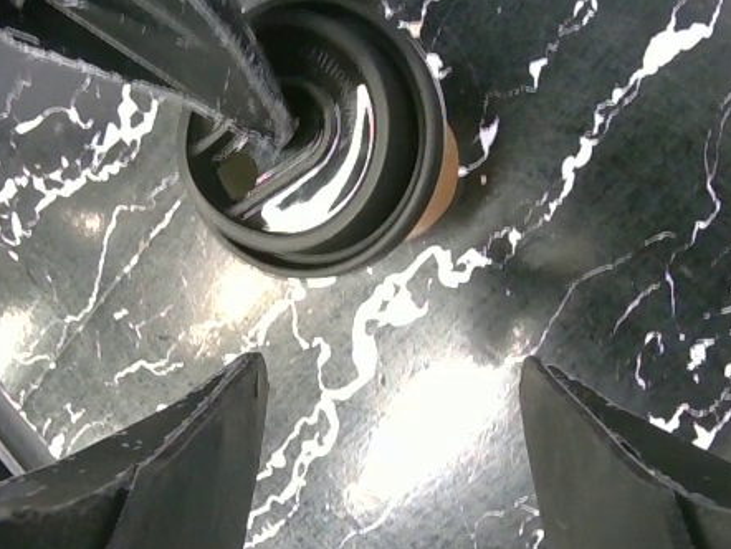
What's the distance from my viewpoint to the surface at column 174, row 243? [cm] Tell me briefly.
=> Approximately 33.5 cm.
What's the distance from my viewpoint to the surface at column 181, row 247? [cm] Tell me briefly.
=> Approximately 33.4 cm.
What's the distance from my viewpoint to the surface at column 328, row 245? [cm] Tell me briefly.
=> Approximately 19.4 cm.
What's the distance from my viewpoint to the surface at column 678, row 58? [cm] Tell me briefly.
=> Approximately 25.4 cm.
